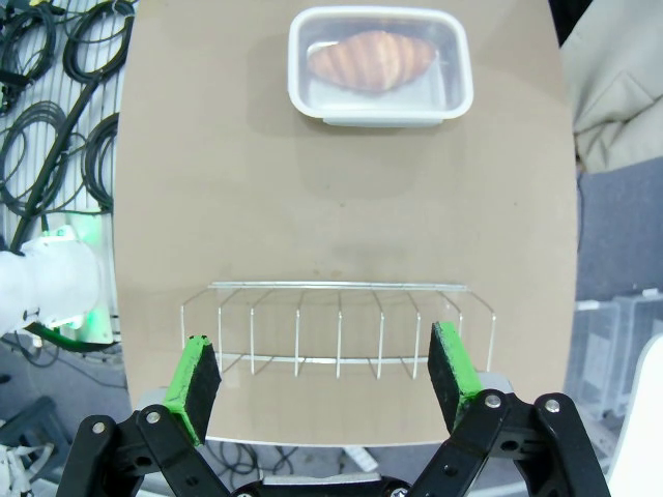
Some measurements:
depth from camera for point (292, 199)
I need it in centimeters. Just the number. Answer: 43.0
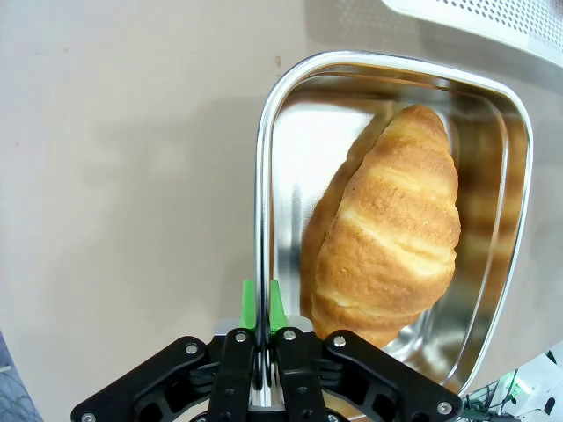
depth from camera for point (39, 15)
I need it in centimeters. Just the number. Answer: 19.5
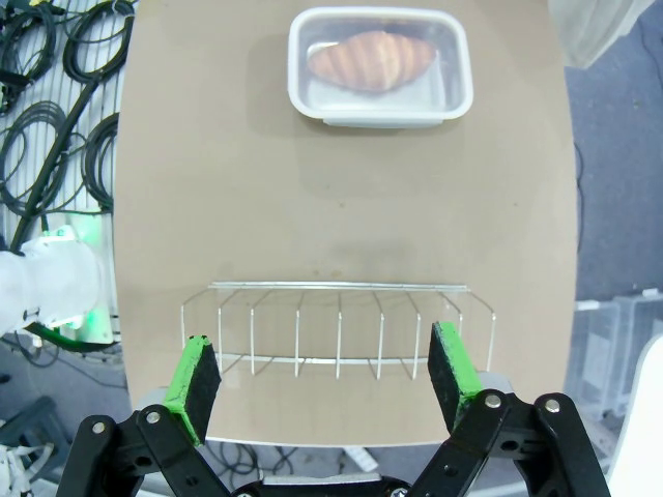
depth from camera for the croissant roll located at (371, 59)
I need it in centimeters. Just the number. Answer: 36.5
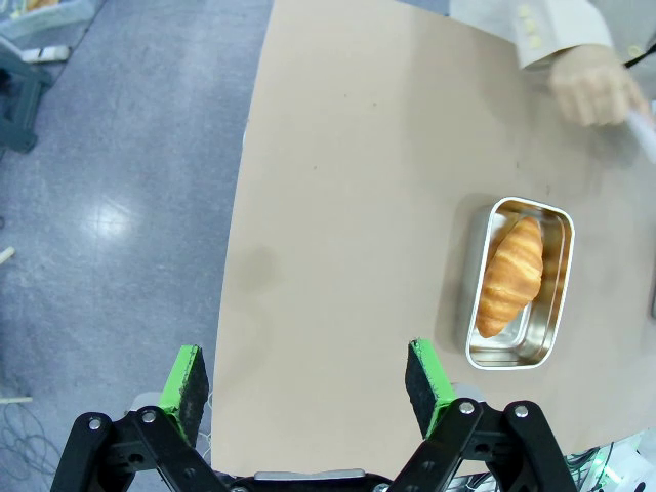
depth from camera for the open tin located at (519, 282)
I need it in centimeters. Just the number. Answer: 36.0
